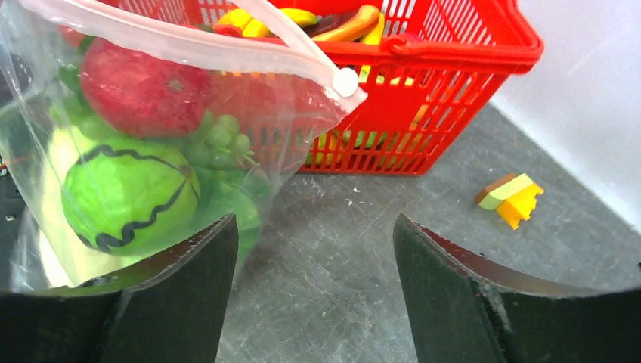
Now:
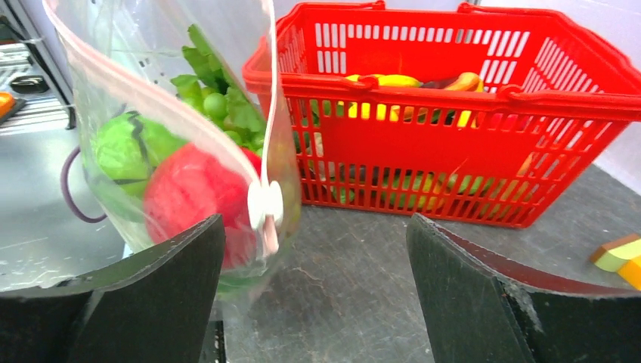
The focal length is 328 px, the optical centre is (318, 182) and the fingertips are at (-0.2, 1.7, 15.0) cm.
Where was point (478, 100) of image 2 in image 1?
[361, 53]
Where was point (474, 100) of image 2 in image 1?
[356, 54]
